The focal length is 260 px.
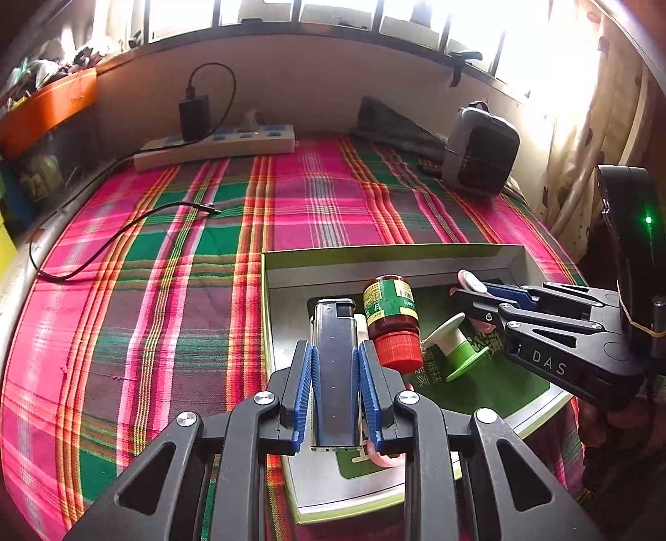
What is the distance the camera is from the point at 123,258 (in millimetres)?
177

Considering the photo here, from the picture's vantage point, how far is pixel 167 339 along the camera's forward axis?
0.14 meters

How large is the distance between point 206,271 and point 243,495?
6.71 inches

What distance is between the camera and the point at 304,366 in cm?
9.8

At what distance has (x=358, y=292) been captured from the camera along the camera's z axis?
185 mm

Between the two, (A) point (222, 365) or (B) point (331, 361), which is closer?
(B) point (331, 361)

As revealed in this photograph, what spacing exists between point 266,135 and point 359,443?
378 mm

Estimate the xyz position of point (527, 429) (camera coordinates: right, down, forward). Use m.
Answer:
(0.139, 0.105, 0.121)

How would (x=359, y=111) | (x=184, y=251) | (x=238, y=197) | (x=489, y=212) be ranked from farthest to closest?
(x=359, y=111)
(x=489, y=212)
(x=238, y=197)
(x=184, y=251)

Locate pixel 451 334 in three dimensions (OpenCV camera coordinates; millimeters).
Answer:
(72, 31, 142)

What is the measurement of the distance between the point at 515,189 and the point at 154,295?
584mm

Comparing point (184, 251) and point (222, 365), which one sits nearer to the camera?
point (222, 365)

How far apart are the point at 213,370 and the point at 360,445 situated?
0.09 m

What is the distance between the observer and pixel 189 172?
0.28 metres

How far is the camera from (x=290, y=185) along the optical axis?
0.27m

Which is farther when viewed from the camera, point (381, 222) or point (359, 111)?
point (359, 111)

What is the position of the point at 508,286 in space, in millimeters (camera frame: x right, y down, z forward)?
(132, 3, 161)

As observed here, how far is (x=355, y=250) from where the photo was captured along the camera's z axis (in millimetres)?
167

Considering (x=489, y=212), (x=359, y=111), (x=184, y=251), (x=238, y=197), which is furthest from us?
(x=359, y=111)

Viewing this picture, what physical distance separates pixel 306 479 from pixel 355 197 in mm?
261

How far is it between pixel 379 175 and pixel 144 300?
309mm

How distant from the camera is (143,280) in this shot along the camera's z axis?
16.7 cm

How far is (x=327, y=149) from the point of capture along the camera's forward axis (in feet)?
1.20
